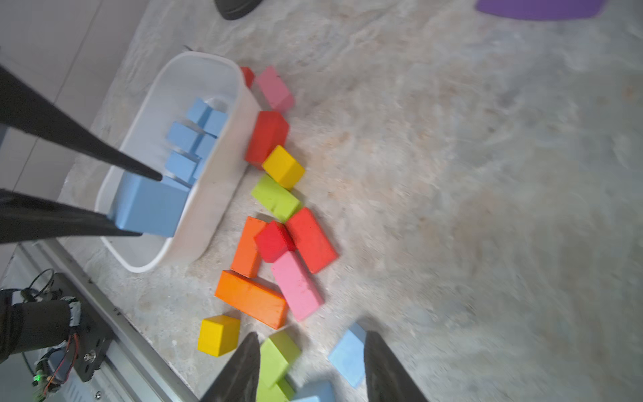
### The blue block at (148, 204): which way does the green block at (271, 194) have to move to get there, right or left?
left

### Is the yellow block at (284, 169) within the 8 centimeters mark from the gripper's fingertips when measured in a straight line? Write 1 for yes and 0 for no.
0

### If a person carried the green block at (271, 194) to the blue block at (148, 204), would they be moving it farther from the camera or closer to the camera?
closer

